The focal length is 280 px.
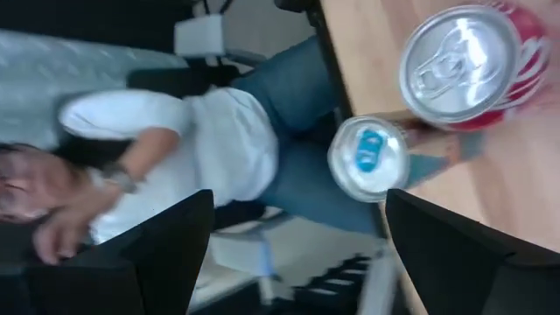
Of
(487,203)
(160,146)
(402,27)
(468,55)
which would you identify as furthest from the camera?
(160,146)

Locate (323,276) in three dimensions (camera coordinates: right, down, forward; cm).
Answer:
(8.0, 22.3, 52.1)

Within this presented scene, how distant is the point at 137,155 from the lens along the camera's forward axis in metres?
0.61

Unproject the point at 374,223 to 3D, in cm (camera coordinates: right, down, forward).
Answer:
(11.4, 8.1, 34.0)

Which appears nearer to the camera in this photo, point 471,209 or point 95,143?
point 471,209

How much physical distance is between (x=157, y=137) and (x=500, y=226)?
0.62 m

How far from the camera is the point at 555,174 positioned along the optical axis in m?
0.20

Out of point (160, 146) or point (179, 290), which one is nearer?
point (179, 290)

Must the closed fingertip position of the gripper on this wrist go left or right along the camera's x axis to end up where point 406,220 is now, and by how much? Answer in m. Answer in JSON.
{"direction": "right", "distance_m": 0.031}

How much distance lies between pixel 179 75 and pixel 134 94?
0.844 feet

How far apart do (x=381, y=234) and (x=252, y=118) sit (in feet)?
1.87

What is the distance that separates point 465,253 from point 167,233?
0.07 metres

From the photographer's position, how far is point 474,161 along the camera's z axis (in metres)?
0.24

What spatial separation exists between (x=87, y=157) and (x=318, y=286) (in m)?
0.62

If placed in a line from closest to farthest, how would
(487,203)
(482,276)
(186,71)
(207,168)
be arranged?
(482,276), (487,203), (207,168), (186,71)

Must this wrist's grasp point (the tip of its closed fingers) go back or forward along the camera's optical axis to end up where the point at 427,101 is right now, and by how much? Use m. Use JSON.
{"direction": "forward", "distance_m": 0.037}

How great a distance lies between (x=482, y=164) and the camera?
0.766ft

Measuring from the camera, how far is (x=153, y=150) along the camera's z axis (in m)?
0.63

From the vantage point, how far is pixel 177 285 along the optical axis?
76mm

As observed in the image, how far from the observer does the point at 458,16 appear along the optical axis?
0.418 ft

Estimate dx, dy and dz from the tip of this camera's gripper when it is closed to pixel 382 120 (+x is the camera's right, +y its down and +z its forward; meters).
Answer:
(0.048, -0.039, 0.051)

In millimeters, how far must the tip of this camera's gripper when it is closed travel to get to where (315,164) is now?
664

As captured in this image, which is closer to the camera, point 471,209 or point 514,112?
point 514,112

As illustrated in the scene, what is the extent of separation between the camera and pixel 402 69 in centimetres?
15.2

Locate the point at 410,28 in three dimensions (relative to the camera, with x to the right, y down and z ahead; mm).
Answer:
(122, -119, 262)

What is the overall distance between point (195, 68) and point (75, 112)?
0.40m

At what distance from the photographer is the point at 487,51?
0.398ft
